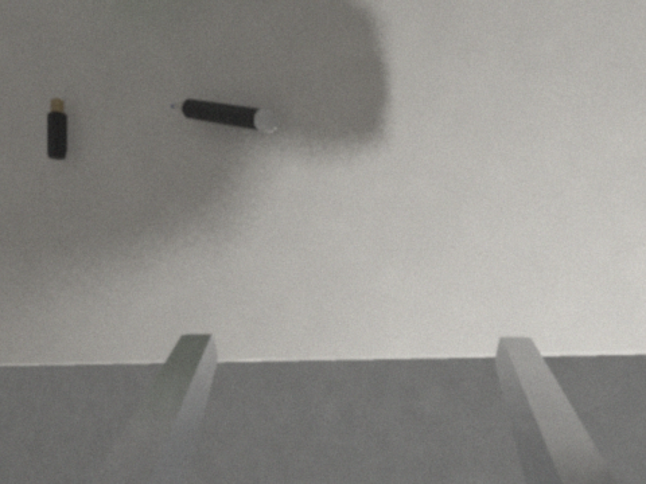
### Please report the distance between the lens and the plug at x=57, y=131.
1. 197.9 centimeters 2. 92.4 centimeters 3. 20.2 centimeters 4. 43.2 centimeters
4.

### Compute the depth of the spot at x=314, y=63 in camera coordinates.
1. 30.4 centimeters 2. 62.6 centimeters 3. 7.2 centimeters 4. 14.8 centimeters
1.

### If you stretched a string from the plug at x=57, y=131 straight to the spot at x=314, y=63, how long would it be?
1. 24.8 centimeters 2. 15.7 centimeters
1.

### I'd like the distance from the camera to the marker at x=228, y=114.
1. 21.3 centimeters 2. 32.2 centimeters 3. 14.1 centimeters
2.

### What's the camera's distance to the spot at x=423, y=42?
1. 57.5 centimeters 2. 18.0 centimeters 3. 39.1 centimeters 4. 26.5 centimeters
4.

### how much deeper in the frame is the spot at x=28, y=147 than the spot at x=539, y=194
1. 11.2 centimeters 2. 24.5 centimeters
2.

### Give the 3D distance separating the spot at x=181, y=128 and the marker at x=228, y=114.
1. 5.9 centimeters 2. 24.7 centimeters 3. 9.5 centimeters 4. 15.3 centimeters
1.

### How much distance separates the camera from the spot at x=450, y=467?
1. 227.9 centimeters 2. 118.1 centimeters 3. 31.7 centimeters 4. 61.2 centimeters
2.

